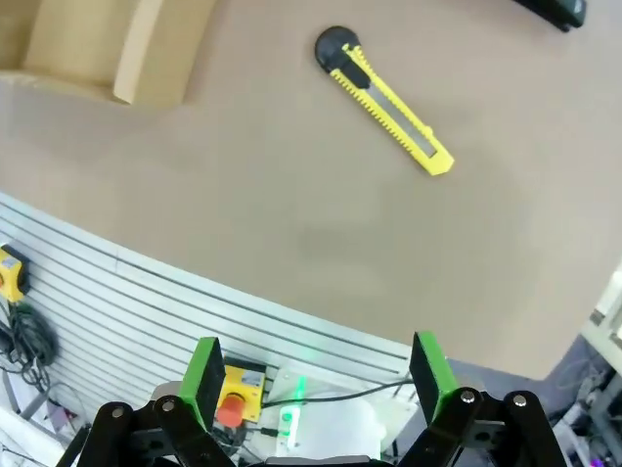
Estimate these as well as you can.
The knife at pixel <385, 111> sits 26.5 cm from the camera.
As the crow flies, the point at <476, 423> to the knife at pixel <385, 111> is 23.7 cm.
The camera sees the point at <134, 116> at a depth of 28.3 cm.
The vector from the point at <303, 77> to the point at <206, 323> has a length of 38.8 cm.
